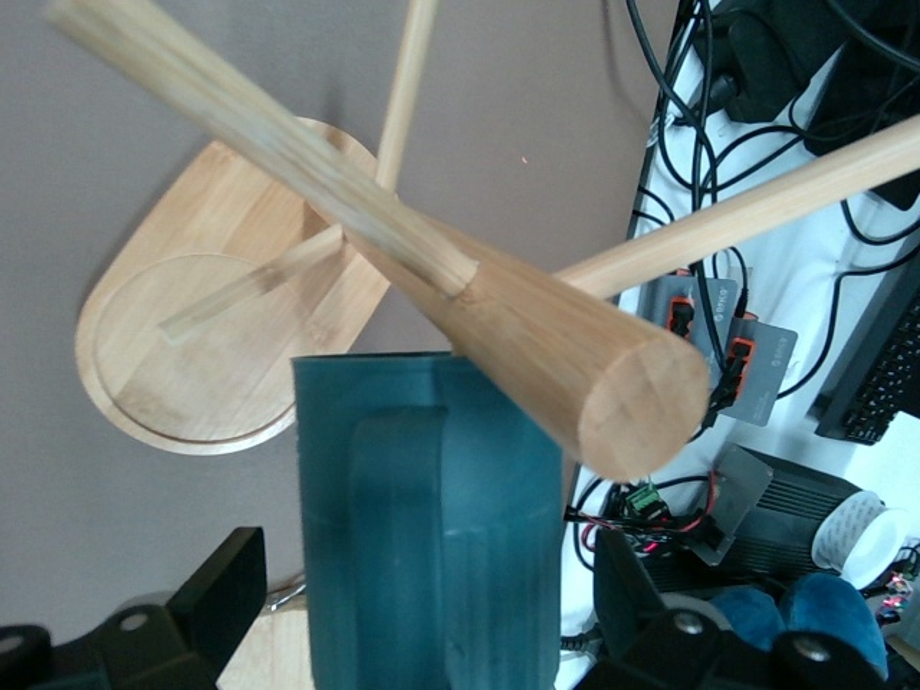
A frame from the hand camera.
What's the left/right, up/down, in/out move that gets the jaws onto the light wooden mug stand at (431,275)? A rough figure will do.
Looks like 4 millimeters to the right, 82 millimeters up and 46 millimeters back.

